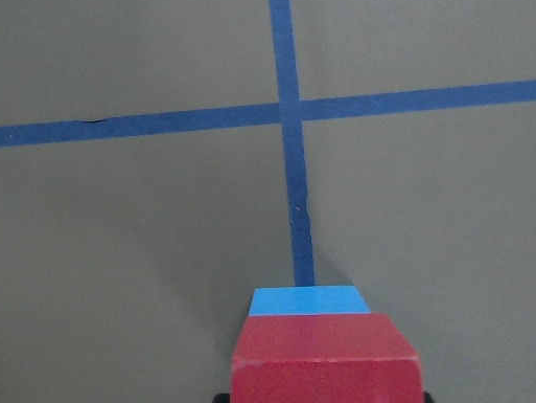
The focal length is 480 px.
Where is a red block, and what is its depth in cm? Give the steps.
Position in the image: (325, 358)
Edges: (233, 357), (418, 357)
Apparent size = 418 - 233 = 185 px
True size: about 5.4 cm
Distance = focal length * true size / apparent size = 480 * 5.4 / 185 = 14.0 cm
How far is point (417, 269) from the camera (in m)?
0.235
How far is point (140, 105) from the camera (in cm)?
23.8
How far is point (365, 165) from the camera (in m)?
0.236
